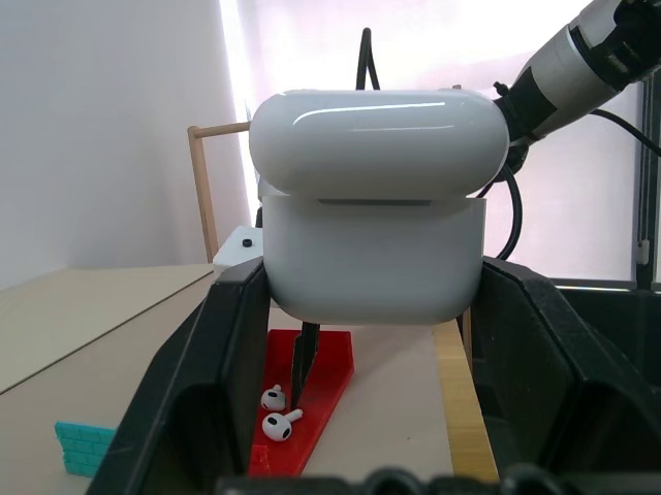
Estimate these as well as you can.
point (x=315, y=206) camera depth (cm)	8.6
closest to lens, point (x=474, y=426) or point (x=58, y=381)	point (x=474, y=426)
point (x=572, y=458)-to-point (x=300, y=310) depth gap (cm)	2.6
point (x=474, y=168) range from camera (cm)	7.4
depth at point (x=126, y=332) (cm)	48.3
